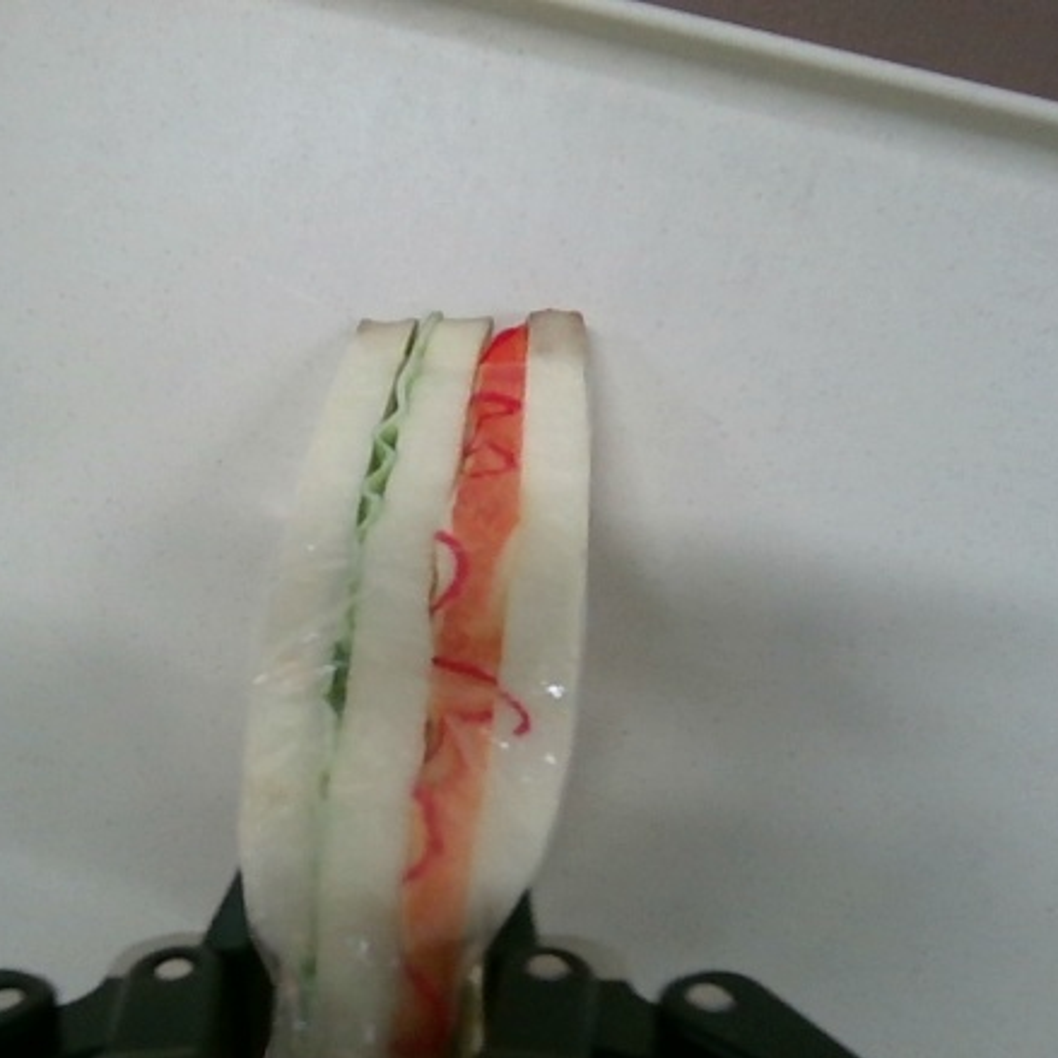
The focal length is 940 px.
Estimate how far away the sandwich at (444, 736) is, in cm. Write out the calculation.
Real size ≈ 4.5 cm
Edge pixels: (246, 716), (572, 750)
Apparent size = √((572 − 246)² + (750 − 716)²) = 328 px
Depth = focal length × real size ÷ apparent size = 940 × 4.5 ÷ 328 = 12.9 cm
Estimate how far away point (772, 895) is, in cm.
21.4
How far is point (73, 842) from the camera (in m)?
0.226
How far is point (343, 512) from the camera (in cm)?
13.9
